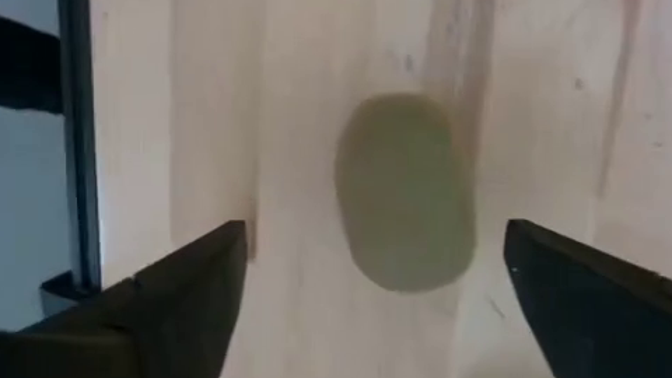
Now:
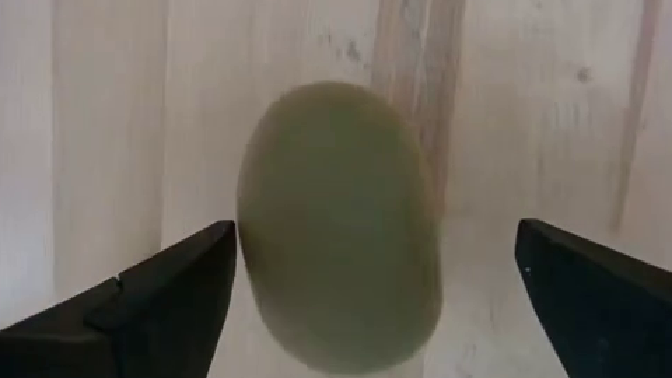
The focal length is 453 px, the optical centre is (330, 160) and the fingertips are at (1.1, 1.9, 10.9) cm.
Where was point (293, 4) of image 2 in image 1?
[362, 28]
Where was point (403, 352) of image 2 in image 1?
[447, 277]
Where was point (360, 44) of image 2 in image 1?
[414, 57]
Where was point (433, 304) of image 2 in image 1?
[473, 243]
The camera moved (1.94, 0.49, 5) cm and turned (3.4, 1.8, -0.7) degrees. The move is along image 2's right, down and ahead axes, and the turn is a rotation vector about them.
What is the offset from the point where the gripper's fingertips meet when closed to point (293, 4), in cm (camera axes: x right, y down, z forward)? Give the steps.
Match in image 1: (362, 28)
Lens distortion: small
Without the rotation = (362, 28) rotated by (-3.4, -1.8, 0.7) degrees = (349, 57)
Disparity in x = 349 − 293 = 56 px
Pixels from centre = 349 − 330 = 19 px
Depth = (focal length × move right − pixels from centre × move ahead) / disparity = (453 × 1.94 − 19 × 5) / 56 = (878.82 − 95) / 56 = 783.82 / 56 = 14.0 cm
Right of the camera = (x − centre x) × depth / focal length = (293 − 330) × 14.0 / 453 = -1.1 cm
Down from the camera = (y − centre y) × depth / focal length = (4 − 160) × 14.0 / 453 = -4.8 cm
From the fingertips = (right, down, depth) − fingertips = (-1.1, -4.8, 14.0) − (1.1, 1.9, 10.9) = (-2.2, -6.7, 3.1) cm
Is that point where the fingertips would close? no
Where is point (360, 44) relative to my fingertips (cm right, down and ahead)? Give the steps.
Match in image 1: (414, 57)
Lens distortion: small
Without the rotation = (414, 57) rotated by (-3.4, -1.8, 0.7) degrees = (400, 86)
Disparity in y = 86 − 44 = 42 px
Pixels from centre = 86 − 160 = -74 px
Depth = (focal length × move down − pixels from centre × move ahead) / disparity = (453 × 0.49 − (-74) × 5) / 42 = (221.97 − (-370)) / 42 = 591.97 / 42 = 14.1 cm
Right of the camera = (x − centre x) × depth / focal length = (360 − 330) × 14.1 / 453 = 0.9 cm
Down from the camera = (y − centre y) × depth / focal length = (44 − 160) × 14.1 / 453 = -3.6 cm
From the fingertips = (right, down, depth) − fingertips = (0.9, -3.6, 14.1) − (1.1, 1.9, 10.9) = (-0.2, -5.5, 3.2) cm
Is that point where the fingertips would close? no
